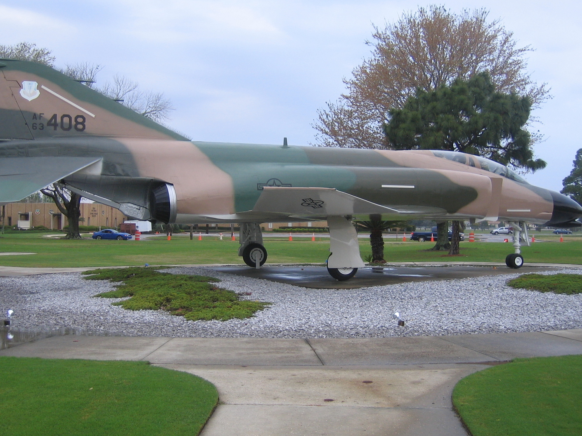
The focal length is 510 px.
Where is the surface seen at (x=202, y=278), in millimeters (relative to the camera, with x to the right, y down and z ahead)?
(-2040, 1397, 11774)

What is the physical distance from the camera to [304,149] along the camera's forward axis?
1357cm

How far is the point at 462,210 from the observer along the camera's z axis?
14132 mm

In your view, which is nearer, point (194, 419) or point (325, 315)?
point (194, 419)

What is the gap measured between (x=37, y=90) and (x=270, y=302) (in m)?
6.97

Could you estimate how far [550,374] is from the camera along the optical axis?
527 cm

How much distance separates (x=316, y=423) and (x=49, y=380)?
2460mm

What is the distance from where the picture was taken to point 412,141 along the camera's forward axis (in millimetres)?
22270

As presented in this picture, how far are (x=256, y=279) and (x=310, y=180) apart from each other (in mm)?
2839

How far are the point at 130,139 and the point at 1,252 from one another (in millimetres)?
16941

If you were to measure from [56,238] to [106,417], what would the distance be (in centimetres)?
4522

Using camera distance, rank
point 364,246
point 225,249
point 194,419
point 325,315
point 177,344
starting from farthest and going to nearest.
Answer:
1. point 364,246
2. point 225,249
3. point 325,315
4. point 177,344
5. point 194,419

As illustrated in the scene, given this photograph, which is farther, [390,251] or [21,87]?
[390,251]

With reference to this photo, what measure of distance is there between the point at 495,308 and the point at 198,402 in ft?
22.5

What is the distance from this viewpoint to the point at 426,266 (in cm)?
1849

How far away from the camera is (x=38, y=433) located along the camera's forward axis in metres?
3.44

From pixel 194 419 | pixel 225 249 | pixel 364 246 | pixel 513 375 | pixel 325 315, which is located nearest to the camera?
pixel 194 419

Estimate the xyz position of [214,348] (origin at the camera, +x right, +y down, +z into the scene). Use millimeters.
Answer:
(-984, 1672, 6567)

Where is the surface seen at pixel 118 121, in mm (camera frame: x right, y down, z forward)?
(-4024, -2252, 11748)

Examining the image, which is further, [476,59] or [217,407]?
[476,59]

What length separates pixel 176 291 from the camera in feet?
32.7

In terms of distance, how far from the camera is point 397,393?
16.0 ft

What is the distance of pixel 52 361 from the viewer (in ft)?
17.8
